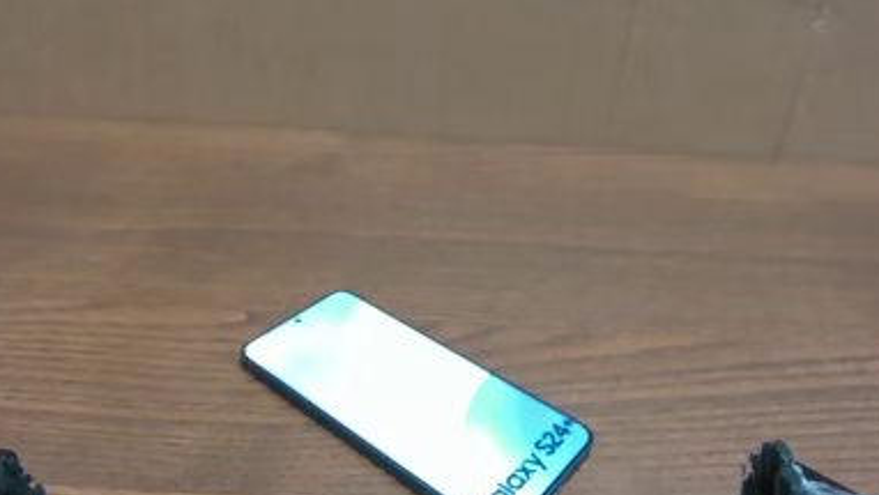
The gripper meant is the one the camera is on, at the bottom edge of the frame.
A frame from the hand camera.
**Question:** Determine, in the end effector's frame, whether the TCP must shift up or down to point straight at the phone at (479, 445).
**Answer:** down

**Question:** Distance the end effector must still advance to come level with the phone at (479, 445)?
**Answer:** 7.0 inches

